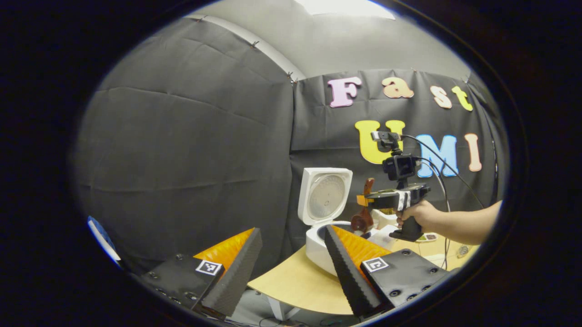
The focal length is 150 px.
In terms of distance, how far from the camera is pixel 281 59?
186.5 centimetres

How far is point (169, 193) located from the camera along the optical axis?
16.20 inches

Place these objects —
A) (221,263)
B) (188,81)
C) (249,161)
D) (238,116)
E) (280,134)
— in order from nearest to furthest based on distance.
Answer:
(221,263), (188,81), (238,116), (249,161), (280,134)

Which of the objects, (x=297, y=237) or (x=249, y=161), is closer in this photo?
(x=249, y=161)

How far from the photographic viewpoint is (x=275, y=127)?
1.016 metres

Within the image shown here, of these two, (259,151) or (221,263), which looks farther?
(259,151)

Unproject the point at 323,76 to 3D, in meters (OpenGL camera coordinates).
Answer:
(0.312, 0.978, -1.124)

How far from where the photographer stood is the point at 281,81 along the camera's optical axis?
1087 mm

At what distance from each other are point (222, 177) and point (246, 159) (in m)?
0.196

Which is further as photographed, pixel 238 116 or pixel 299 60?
pixel 299 60

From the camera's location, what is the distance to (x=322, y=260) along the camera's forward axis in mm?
430

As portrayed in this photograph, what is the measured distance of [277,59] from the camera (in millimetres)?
1772

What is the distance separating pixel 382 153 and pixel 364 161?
0.137 metres

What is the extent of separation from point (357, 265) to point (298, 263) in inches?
23.06

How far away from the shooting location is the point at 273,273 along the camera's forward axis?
0.425 meters

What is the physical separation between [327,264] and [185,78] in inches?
41.10

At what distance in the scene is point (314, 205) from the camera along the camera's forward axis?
0.554 meters

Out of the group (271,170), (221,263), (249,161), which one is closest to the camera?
(221,263)

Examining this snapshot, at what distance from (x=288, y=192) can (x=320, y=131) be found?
0.594 meters

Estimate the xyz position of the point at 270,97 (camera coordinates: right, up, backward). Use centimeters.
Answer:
(-15.7, 57.6, -96.2)

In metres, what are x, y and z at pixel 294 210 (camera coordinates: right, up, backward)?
(0.023, -0.398, -1.086)

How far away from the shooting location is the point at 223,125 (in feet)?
2.089

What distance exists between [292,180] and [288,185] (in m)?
0.056
